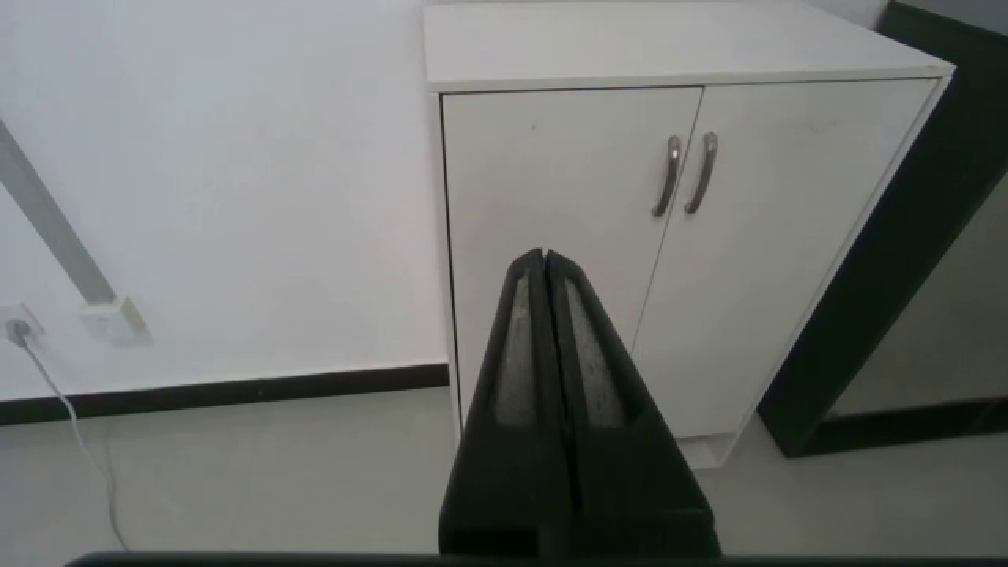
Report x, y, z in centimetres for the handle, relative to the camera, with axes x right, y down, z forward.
(21.5, -15.8, 53.0)
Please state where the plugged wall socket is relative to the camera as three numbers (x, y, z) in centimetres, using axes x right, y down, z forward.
(-69.3, 5.8, 92.0)
